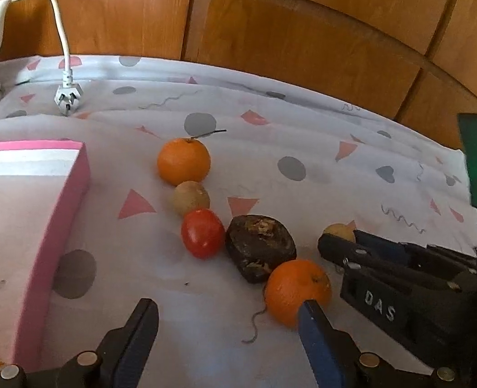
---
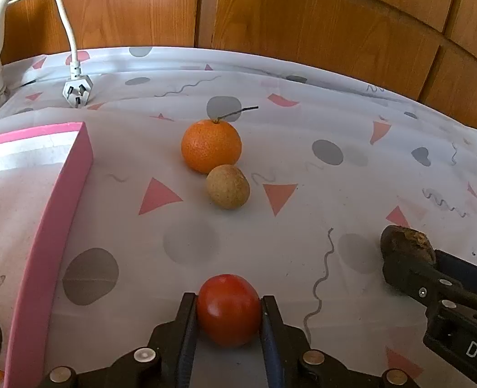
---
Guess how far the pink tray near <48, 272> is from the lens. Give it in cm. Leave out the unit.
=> 9.7
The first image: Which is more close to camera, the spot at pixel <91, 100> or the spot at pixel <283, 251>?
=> spot at pixel <283, 251>
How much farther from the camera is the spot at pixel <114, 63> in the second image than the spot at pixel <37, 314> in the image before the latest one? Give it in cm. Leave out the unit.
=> 21.0
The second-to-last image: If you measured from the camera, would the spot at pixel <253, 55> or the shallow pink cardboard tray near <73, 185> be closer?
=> shallow pink cardboard tray near <73, 185>
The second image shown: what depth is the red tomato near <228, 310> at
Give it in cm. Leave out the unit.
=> 9.8
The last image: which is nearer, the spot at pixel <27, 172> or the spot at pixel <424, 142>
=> spot at pixel <27, 172>
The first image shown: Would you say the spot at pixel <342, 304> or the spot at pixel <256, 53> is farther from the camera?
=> spot at pixel <256, 53>
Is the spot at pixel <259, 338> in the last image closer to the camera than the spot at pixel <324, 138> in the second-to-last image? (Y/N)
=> Y
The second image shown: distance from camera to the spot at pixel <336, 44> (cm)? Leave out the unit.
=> 34.9
